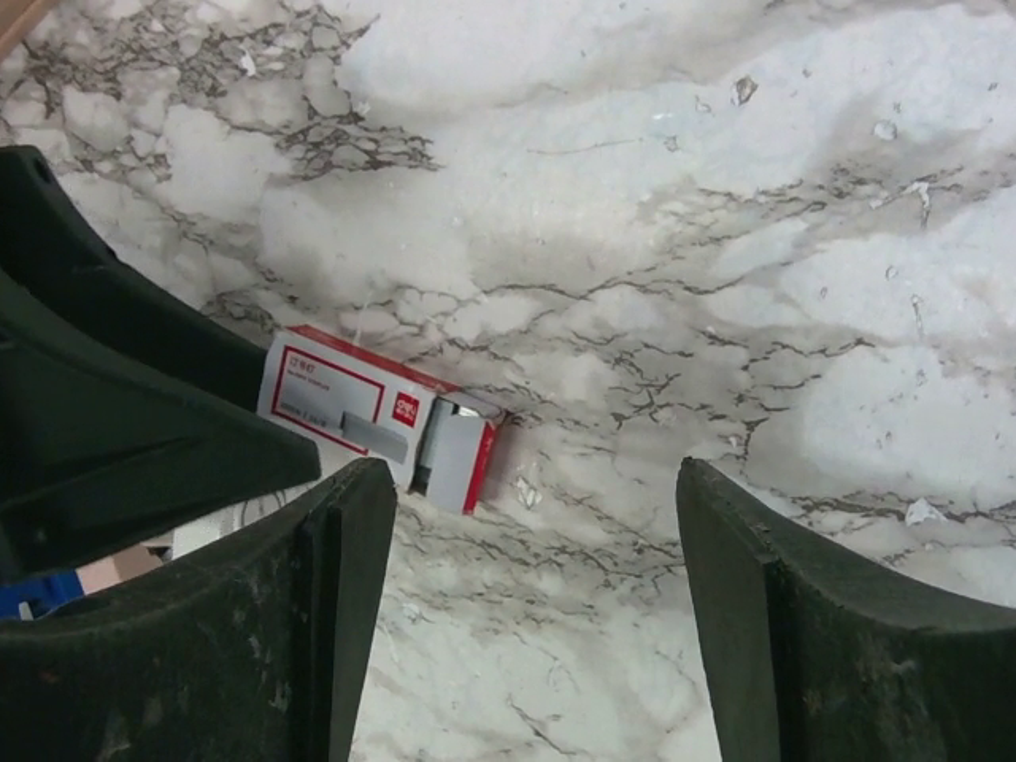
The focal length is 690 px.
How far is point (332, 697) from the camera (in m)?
0.110
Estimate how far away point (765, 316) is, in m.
0.207
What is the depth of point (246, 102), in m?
0.262
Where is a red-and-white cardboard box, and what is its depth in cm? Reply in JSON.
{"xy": [343, 396], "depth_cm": 24.1}
